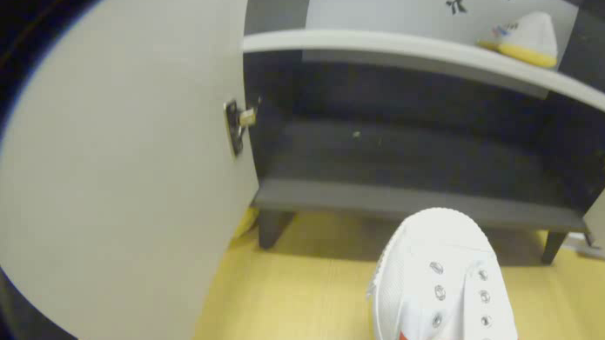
- Quick sanity check: the surface at column 299, row 316 more than 600 mm out from the camera? Answer yes or no.
= No.
- At what distance from the camera does the surface at column 401, row 108 appear? I need it in millimetres. Digits only.
= 428
- Quick one: depth of the surface at column 226, row 304? I need it in millimetres. Digits only.
= 295
- What's the camera's distance to the surface at column 574, row 227? I need it in millimetres. Digits only.
= 184
- What is the direct line distance between the surface at column 401, row 108 and the surface at column 593, row 287? I need it in millimetres. Digits only.
= 452
